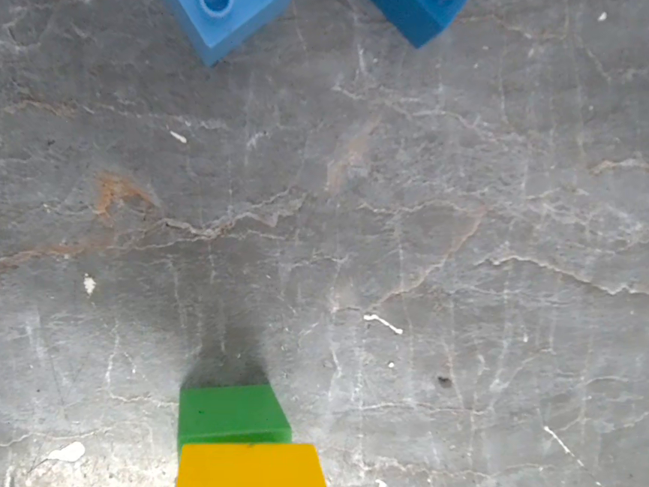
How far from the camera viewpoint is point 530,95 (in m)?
0.191

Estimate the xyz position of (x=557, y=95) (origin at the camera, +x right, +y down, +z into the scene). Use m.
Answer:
(0.078, -0.046, 0.194)

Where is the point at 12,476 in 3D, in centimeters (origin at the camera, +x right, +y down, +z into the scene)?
(-10.4, 7.3, 14.8)

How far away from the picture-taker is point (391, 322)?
18.2 centimetres

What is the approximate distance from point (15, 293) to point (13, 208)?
25 millimetres

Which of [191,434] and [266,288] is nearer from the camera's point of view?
[191,434]

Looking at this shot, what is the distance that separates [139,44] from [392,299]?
0.114 m

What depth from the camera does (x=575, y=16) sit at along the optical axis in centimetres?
19.4

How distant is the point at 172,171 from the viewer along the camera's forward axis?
15.9 cm

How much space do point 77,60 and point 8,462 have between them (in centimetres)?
12.3

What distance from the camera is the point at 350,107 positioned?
174 millimetres

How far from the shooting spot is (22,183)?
0.147 metres

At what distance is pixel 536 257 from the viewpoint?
0.195 metres

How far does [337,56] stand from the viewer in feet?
0.563

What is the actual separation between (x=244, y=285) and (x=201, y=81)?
0.062m

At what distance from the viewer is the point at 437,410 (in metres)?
0.188

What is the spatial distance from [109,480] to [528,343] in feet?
0.520

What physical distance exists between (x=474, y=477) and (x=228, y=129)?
15.1cm

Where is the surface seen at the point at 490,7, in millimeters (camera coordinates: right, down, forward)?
(53, -72, 185)

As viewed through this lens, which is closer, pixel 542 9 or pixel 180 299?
pixel 180 299

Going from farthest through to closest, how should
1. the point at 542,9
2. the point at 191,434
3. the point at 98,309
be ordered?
1. the point at 542,9
2. the point at 98,309
3. the point at 191,434

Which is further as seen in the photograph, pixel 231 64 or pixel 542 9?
pixel 542 9

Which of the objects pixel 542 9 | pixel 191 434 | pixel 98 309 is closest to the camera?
pixel 191 434
